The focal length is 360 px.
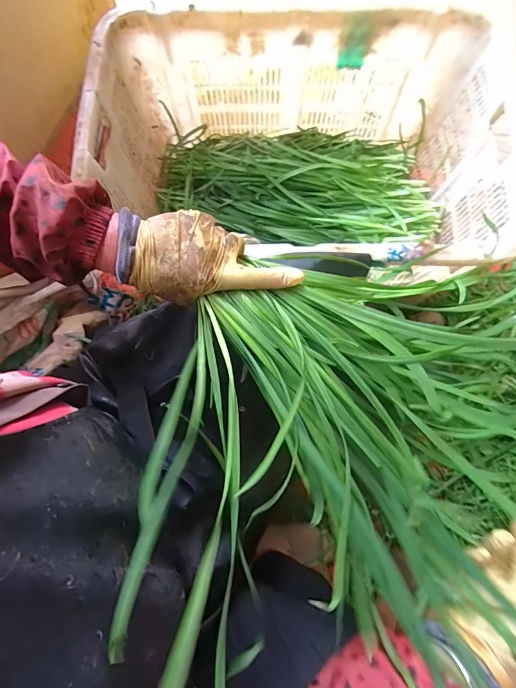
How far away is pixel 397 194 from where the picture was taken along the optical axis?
73.9 centimetres

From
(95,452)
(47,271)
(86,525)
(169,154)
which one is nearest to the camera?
(86,525)

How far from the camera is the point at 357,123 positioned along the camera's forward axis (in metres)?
0.783

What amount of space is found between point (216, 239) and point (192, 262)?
0.037m

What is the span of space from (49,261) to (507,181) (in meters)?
0.631

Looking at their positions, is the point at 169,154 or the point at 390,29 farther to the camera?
the point at 169,154

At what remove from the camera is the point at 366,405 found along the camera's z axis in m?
0.364

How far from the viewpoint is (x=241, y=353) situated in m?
0.365

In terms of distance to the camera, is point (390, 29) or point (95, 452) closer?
point (95, 452)

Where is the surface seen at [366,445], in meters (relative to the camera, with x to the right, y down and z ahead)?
(0.099, 0.093, 0.329)

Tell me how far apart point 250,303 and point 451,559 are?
0.298 metres

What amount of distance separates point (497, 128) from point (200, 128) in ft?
1.867

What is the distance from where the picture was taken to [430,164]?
786mm

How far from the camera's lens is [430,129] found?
2.476ft

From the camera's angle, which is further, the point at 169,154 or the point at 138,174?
the point at 169,154

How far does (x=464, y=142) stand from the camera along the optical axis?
2.159ft

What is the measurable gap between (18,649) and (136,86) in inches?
32.35

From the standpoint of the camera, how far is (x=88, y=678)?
0.617ft

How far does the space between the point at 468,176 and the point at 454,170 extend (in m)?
0.044

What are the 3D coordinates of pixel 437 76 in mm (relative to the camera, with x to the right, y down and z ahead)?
(332, -495, 668)

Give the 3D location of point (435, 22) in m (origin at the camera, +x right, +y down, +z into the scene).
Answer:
(0.288, -0.522, 0.587)

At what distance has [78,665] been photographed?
18.6 centimetres

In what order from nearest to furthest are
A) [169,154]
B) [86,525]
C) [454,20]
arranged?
[86,525] → [454,20] → [169,154]
